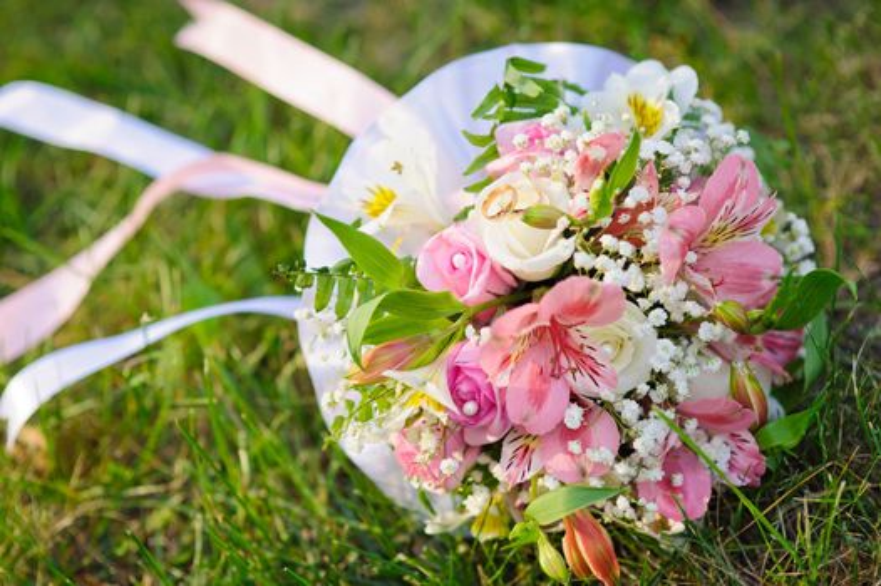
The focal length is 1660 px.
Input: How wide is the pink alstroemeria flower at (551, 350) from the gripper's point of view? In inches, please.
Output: 2.3
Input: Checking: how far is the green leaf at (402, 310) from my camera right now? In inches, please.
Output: 29.0
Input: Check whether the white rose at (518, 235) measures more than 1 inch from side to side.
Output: Yes
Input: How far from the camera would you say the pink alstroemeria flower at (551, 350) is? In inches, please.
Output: 29.1
